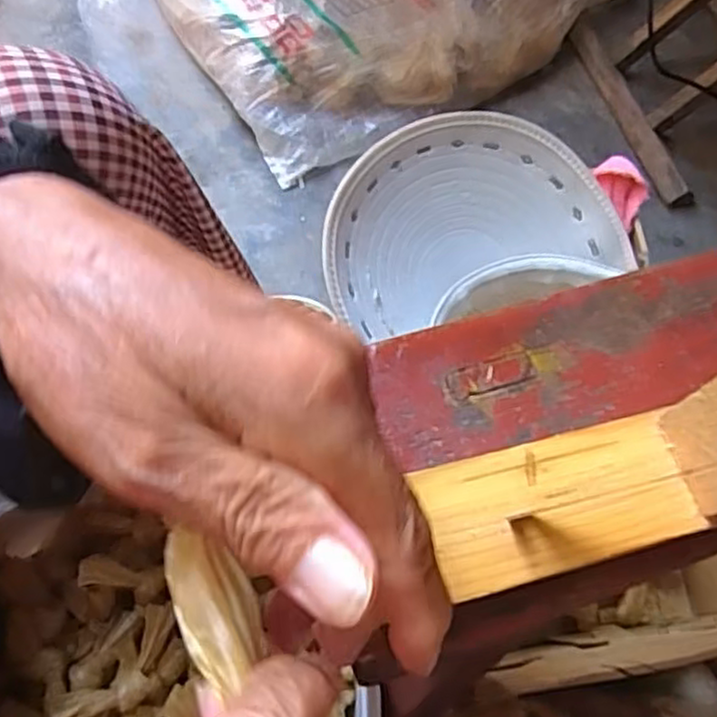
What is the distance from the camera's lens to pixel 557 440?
0.858 ft

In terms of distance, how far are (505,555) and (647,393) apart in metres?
0.097

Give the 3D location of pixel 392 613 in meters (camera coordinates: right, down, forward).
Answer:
(0.008, 0.058, 0.167)

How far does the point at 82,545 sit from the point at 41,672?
6.8cm

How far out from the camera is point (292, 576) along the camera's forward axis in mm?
147

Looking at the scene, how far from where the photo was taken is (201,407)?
0.148m

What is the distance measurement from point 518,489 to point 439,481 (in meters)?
0.029

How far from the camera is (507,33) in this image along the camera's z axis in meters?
0.851

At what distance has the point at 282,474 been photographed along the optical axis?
0.492 feet

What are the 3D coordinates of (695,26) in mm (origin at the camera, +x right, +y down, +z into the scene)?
(440, -435, 899)

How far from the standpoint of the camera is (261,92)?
797mm

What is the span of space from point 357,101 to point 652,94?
41.6cm

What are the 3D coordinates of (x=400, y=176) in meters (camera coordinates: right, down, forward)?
(0.029, -0.128, 0.484)

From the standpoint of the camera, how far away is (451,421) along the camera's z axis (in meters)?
0.281

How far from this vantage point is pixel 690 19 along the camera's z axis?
2.916 feet

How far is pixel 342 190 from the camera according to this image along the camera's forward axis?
45.4cm
